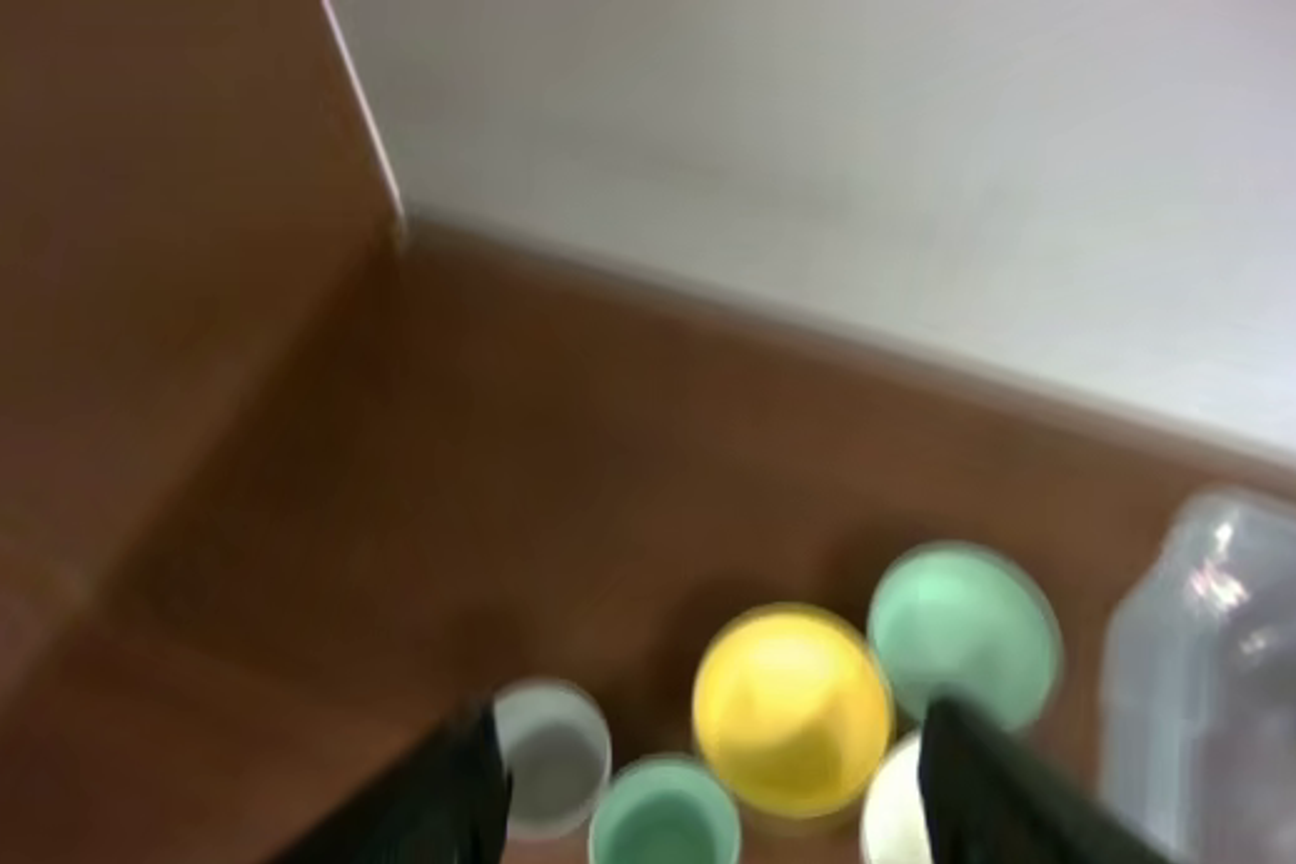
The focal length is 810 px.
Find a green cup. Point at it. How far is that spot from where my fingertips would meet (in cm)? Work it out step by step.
Where the fingertips would meet: pixel (713, 738), depth ≈ 9.5 cm
Green cup: pixel (665, 822), depth ≈ 46.3 cm
Ahead = object depth - fingertip depth = 46.3 - 9.5 = 36.8 cm
Right of the fingertips ≈ -3.1 cm
Down from the fingertips ≈ 17.9 cm
Total distance = sqrt(ahead^2 + right^2 + down^2) = sqrt(36.8^2 + (-3.1)^2 + 17.9^2) = 41.0 cm
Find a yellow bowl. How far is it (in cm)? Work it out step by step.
Location: (795, 695)
Edges: (700, 665), (883, 757)
Size in the image = sqrt((883 - 700)^2 + (757 - 665)^2) = 205 px
True size ≈ 12.3 cm
Depth = focal length * true size / size in the image = 810 * 12.3 / 205 = 48.6 cm
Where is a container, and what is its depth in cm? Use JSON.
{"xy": [1287, 623], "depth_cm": 53.2}
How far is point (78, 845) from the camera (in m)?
0.478
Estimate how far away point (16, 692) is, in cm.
52.1
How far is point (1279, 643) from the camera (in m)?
0.550
